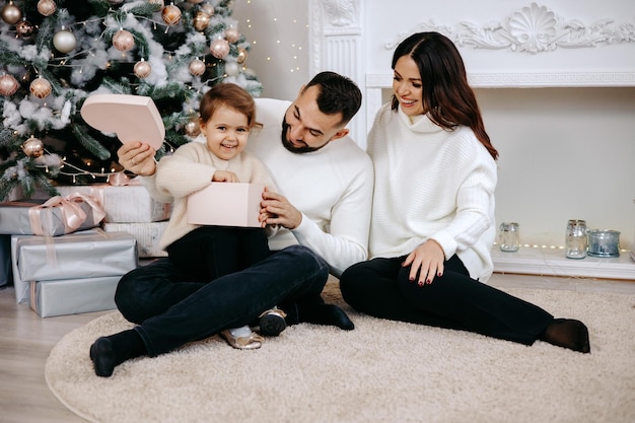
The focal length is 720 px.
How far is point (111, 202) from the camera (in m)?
2.479
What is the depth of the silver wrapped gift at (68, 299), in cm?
206.4
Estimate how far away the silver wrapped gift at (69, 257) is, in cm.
207.8
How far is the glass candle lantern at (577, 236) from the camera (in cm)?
277.9
